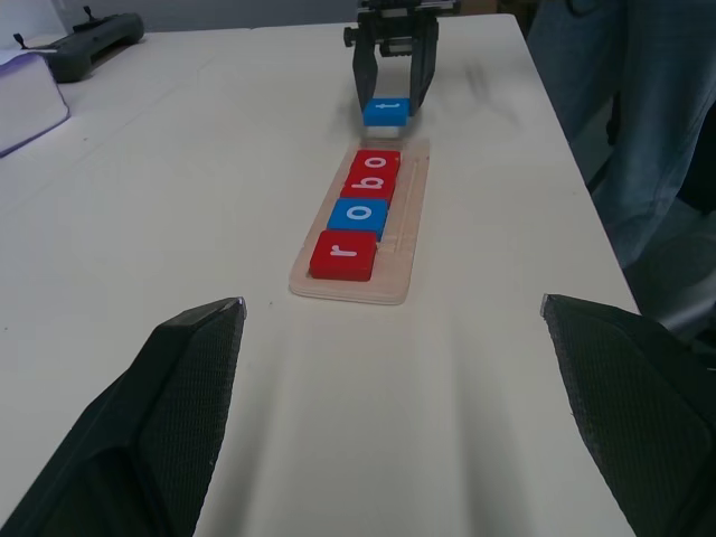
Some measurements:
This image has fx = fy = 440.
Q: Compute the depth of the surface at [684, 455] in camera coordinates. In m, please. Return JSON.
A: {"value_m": 0.060}
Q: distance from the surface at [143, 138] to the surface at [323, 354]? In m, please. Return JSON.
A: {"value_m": 0.273}
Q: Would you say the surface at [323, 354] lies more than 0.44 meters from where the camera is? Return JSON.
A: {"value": false}
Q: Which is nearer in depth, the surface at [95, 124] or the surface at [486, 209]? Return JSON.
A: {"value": "surface at [486, 209]"}
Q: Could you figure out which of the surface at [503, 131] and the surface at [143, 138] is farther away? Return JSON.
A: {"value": "surface at [143, 138]"}
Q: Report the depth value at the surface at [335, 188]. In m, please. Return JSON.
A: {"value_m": 0.267}
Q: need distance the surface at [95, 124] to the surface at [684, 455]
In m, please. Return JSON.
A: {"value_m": 0.451}
